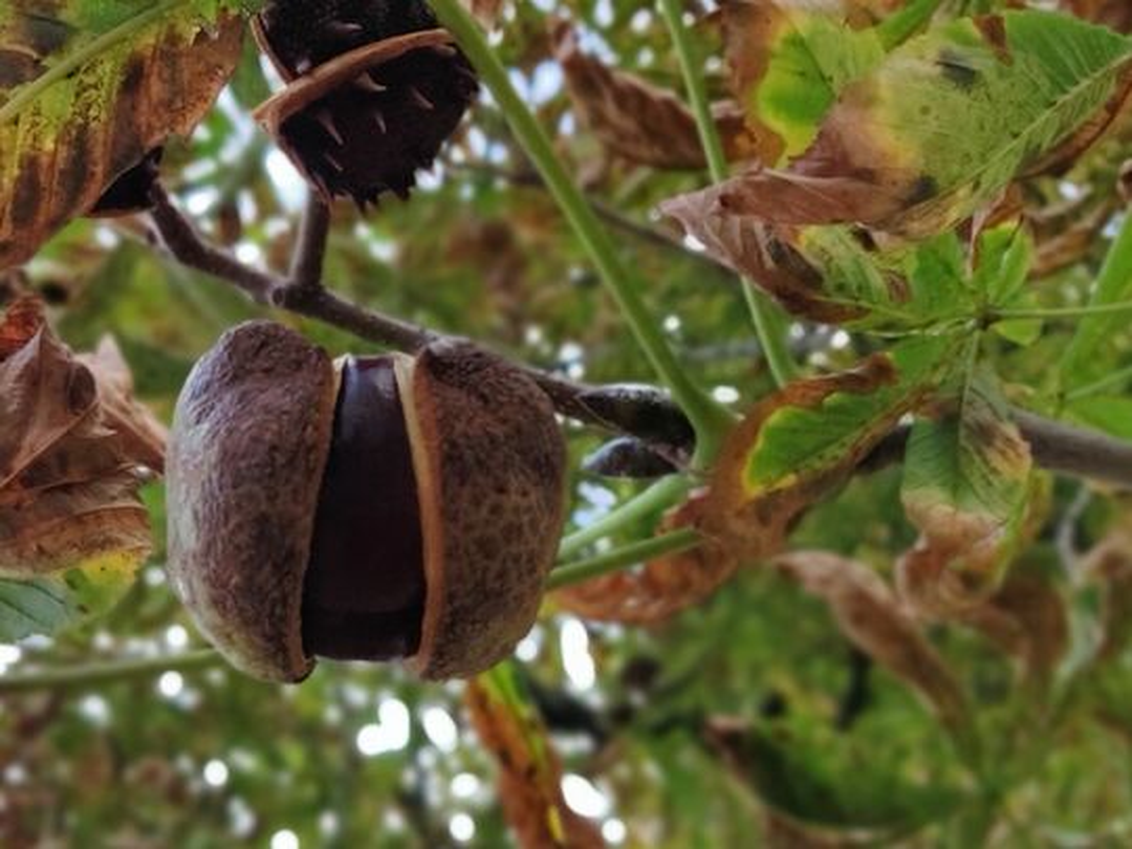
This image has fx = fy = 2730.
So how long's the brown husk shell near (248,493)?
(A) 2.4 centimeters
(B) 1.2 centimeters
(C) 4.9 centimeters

C

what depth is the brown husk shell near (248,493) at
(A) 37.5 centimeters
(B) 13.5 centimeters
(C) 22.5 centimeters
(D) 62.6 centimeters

A

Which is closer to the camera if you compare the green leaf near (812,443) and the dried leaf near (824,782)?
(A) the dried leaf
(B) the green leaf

B

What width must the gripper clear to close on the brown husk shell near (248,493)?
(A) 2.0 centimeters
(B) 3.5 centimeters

A

